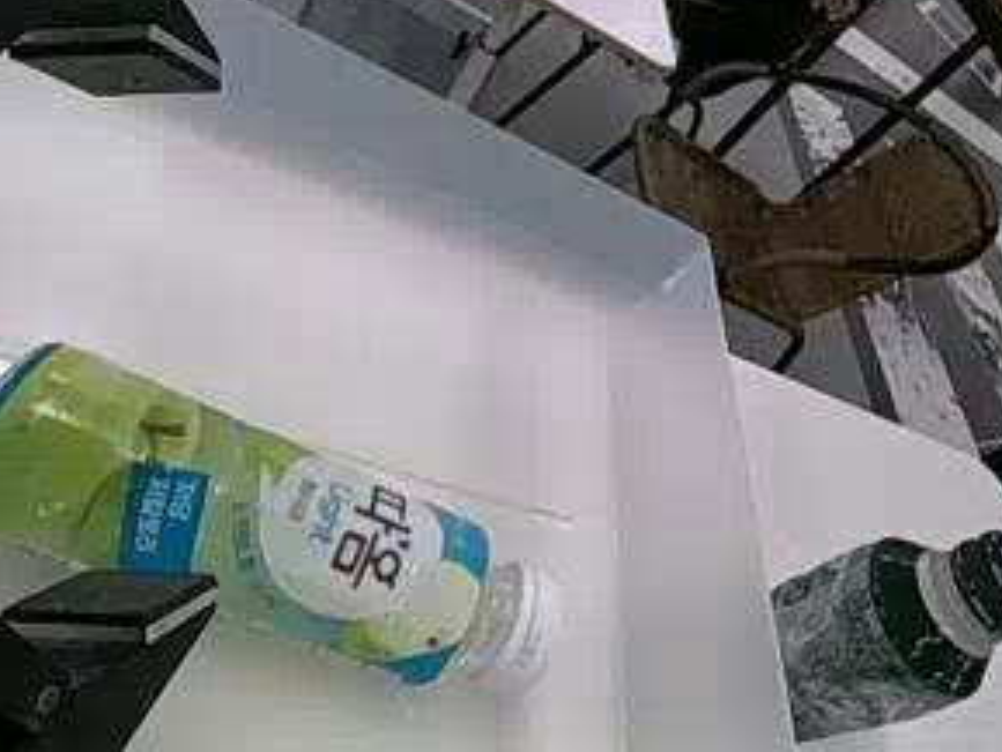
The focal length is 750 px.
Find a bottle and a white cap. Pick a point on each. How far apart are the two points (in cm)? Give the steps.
Bottle: at (892, 618), depth ~ 29.5 cm
White cap: at (518, 628), depth ~ 23.5 cm
Offset in the image plane ~ 14.5 cm
Depth offset = 29.5 - 23.5 = 6.0 cm
Straight-line distance = sqrt(offset in the image plane**2 + depth offset**2) = sqrt(14.5**2 + 6.0**2) = 15.7 cm
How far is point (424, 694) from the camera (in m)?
0.264
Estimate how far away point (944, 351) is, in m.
2.671
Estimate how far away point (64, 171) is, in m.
0.300
